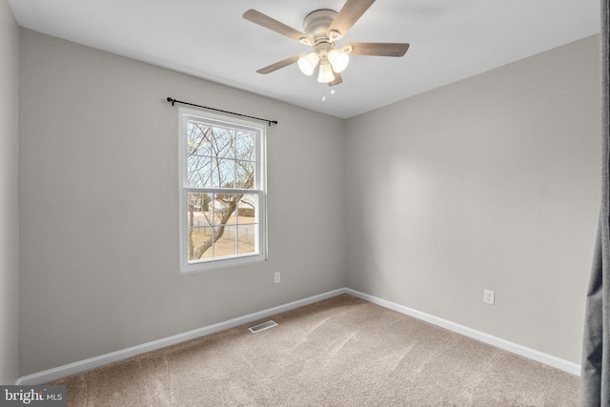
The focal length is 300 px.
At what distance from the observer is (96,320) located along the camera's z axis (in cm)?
234

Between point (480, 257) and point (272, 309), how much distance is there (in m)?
2.23

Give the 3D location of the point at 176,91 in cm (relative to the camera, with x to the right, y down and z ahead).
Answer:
(-118, -104, 274)

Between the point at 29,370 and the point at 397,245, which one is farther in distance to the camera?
the point at 397,245

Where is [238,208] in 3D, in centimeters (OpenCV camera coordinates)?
(-72, 5, 324)

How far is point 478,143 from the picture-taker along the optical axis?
2.80 metres

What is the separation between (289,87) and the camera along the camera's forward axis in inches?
123

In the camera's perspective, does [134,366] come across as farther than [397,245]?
No

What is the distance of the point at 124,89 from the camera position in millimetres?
2477

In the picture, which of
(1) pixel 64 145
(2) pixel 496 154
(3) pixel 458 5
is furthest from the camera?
(2) pixel 496 154

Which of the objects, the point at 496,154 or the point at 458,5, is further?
the point at 496,154

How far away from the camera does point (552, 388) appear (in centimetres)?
208

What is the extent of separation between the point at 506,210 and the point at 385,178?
1351 millimetres

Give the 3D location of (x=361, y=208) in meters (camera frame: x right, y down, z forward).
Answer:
(0.76, 0.06, 3.96)

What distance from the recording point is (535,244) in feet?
8.09

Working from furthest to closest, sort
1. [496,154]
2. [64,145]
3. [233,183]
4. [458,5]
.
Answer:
[233,183], [496,154], [64,145], [458,5]

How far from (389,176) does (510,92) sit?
1432 mm

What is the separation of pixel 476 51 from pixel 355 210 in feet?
7.26

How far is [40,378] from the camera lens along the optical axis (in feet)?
6.92

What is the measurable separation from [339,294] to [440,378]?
1974 millimetres

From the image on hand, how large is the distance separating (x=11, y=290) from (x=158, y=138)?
4.84 ft

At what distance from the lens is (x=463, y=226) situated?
2.92 metres

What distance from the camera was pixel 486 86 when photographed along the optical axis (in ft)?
8.96
